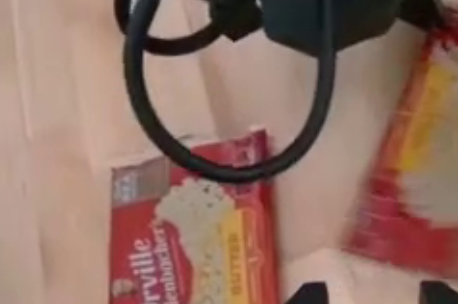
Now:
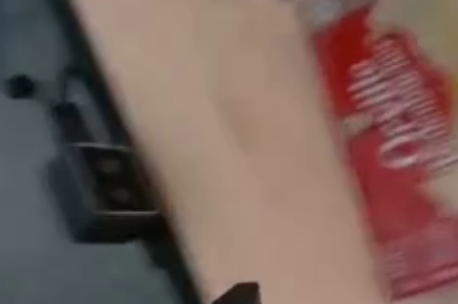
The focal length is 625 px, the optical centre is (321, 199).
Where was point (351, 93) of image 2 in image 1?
[130, 261]
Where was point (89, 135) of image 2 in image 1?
out of view
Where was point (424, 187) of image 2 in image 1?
out of view
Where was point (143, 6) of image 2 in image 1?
[11, 148]
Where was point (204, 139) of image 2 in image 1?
[20, 266]
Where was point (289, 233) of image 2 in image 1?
out of view
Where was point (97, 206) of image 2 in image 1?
out of view
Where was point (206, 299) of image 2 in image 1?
out of view
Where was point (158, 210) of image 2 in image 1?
out of view
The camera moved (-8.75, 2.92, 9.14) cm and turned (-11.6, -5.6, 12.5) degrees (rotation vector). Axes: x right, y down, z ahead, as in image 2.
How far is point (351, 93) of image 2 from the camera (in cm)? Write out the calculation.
Same point in image 1: (130, 261)
Lens distortion: small
With the camera's turn undone = (130, 261) rotated by (11.6, 5.6, -12.5) degrees = (199, 167)
Parallax in x = 199 - 351 = -152 px
Pixels from centre = 199 - 321 = -122 px
Depth = (focal length · move right - pixels from centre · move ahead) / parallax = (625 · (-8.75) - (-122) · 9.14) / (-152) = (-5468.75 - (-1115.08)) / (-152) = -4353.67 / (-152) = 28.6 cm
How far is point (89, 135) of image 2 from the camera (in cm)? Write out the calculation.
Same point in image 1: out of view, so can't triangulate
Depth by eye ≈ 34.3 cm
